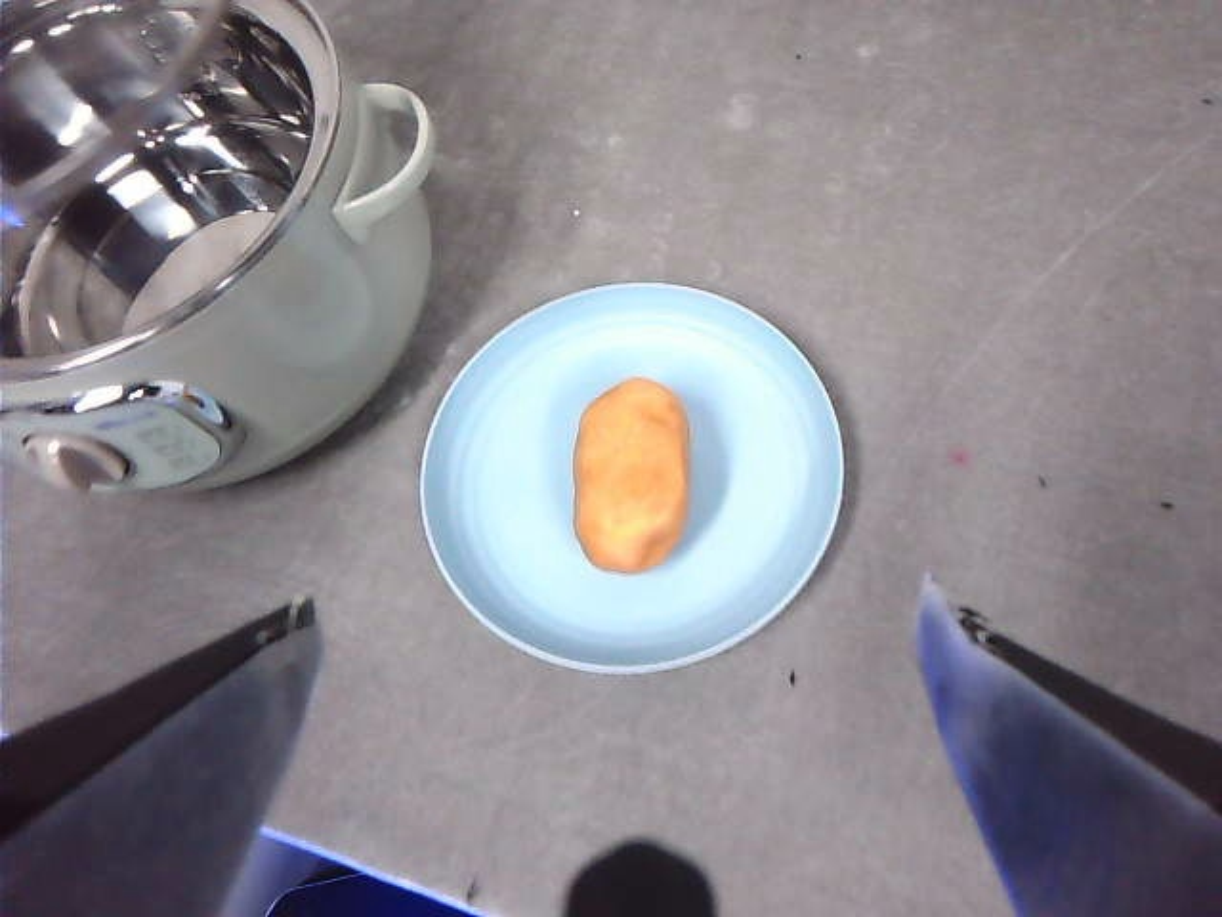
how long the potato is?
3.4 in
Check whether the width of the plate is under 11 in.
yes
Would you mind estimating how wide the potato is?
2.0 in
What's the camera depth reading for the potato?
14.4 in
